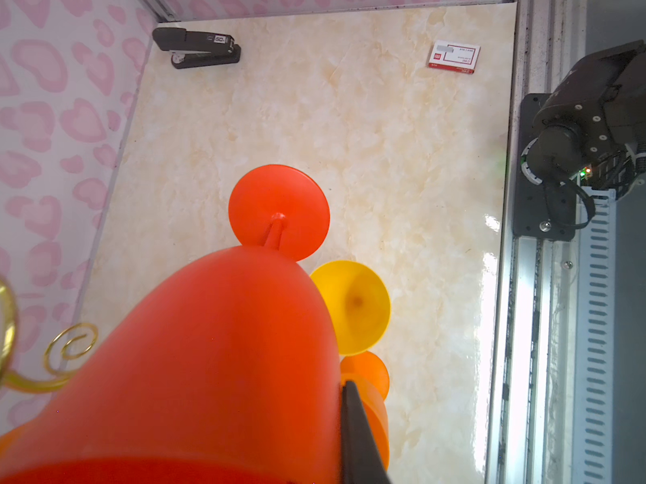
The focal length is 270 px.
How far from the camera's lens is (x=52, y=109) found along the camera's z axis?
494mm

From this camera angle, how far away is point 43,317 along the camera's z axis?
1.695 feet

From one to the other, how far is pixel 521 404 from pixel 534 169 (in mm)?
283

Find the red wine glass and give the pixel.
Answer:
(211, 356)

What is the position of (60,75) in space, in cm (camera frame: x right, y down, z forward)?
(-45.6, -27.3, 49.8)

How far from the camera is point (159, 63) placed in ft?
1.94

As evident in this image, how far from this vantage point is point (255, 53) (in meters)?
0.53

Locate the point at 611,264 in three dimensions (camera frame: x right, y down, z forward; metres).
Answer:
(0.369, 0.027, 0.327)

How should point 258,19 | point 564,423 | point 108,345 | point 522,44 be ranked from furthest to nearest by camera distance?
point 258,19
point 522,44
point 564,423
point 108,345

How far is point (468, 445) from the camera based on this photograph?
0.34m

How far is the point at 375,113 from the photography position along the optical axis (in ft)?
1.46

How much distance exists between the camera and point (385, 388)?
1.178ft

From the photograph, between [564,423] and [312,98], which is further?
[312,98]

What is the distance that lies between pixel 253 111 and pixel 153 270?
0.33 meters

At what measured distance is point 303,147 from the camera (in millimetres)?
471

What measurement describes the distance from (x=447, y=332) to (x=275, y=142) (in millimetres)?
399

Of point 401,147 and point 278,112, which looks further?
point 278,112

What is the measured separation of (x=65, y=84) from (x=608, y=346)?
913 mm
